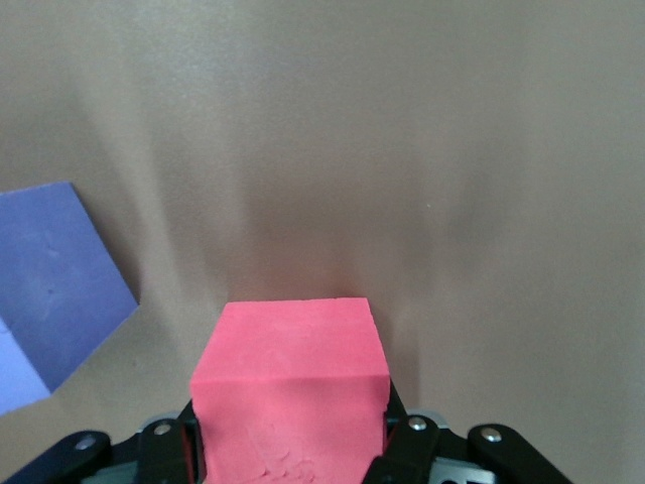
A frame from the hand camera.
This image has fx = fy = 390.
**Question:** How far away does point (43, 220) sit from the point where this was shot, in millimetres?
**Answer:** 135 mm

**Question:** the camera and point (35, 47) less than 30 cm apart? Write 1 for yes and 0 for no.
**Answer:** 1

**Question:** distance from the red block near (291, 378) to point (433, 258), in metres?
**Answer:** 0.086 m

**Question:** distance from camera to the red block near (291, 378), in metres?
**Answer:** 0.114 m

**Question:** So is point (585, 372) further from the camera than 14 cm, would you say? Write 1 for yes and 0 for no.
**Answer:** 1

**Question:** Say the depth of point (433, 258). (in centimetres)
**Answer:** 17.0 cm

